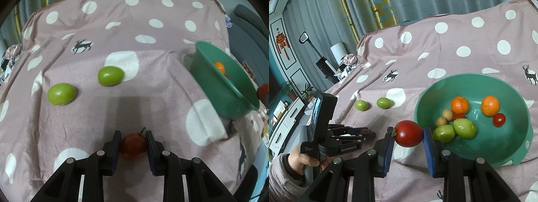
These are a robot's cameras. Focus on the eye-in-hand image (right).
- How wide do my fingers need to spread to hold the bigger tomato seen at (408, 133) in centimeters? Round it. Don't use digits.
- three centimetres
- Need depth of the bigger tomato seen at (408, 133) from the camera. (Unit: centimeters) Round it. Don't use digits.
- ten centimetres
